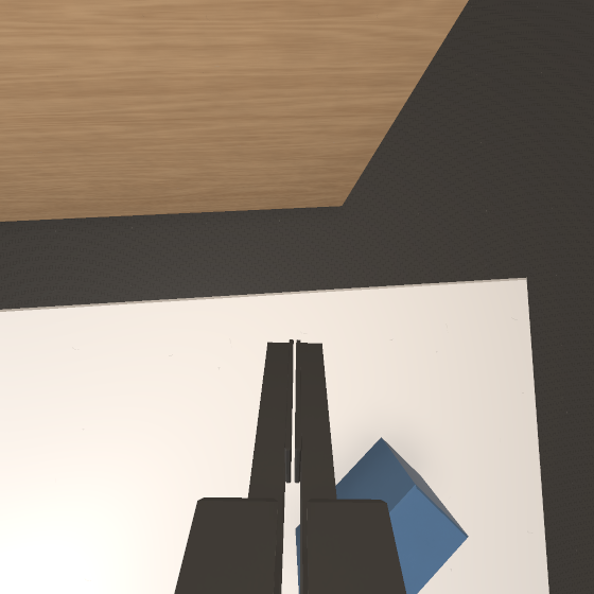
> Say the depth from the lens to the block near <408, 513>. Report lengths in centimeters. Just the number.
18.1
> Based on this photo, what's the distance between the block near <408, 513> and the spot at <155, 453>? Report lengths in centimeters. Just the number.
20.0
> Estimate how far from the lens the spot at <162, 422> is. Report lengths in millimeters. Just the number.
238
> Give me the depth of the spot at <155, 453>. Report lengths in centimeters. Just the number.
23.8
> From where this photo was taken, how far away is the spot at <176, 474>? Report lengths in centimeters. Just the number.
23.8
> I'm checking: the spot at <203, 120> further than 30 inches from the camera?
nope
